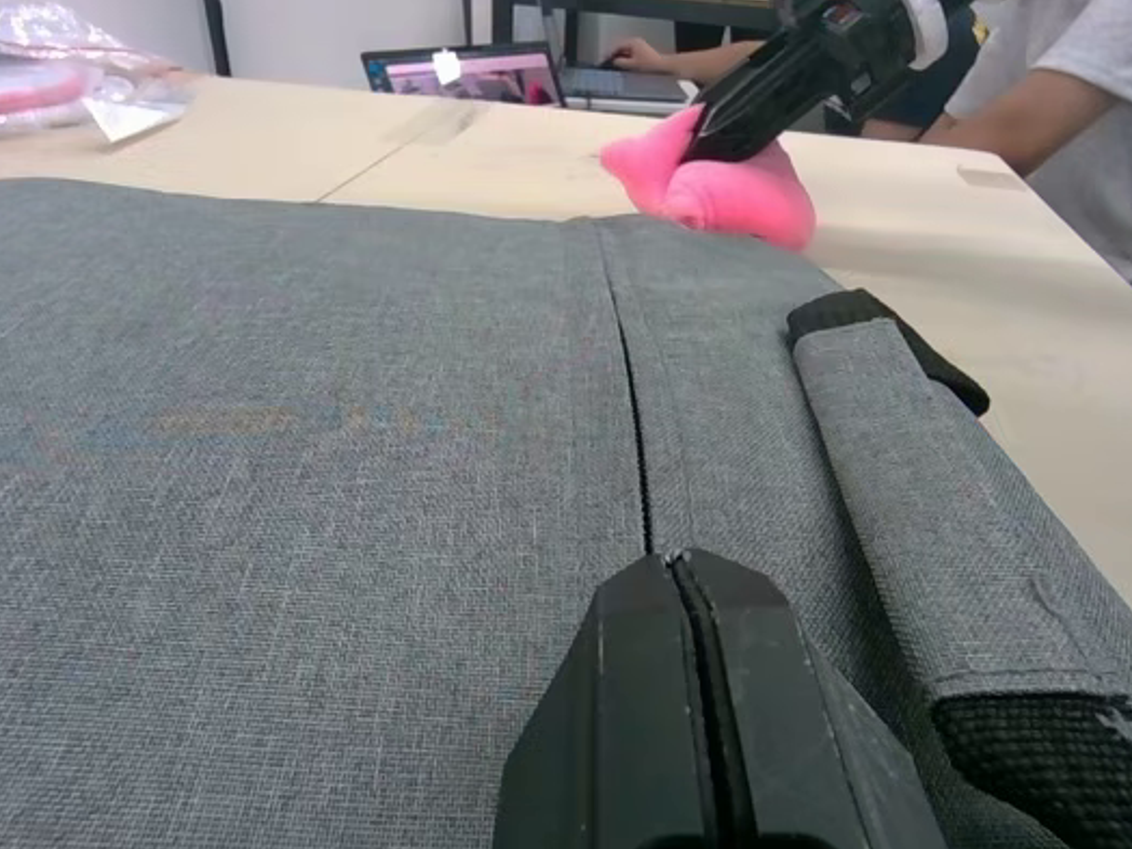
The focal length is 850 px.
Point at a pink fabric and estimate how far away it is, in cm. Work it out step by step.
Pixel: (752, 197)
Edges: (618, 143), (810, 203)
Size in the image = √((810 - 618)² + (203 - 143)²) = 201 px
Real size ≈ 8.4 cm
Depth = focal length · real size / size in the image = 850 · 8.4 / 201 = 35.5 cm
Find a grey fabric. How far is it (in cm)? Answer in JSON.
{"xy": [281, 497], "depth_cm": 12.5}
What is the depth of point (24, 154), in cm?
46.2
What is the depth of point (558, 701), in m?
0.07
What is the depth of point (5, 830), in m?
0.09
